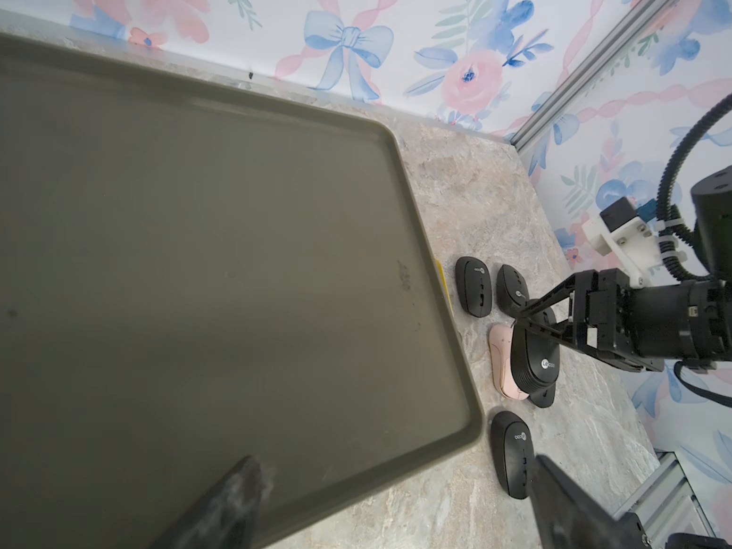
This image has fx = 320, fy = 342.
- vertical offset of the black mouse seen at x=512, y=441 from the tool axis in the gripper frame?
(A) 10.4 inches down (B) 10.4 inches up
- (A) 10.4 inches down
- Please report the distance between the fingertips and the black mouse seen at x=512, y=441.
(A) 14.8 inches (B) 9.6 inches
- (A) 14.8 inches
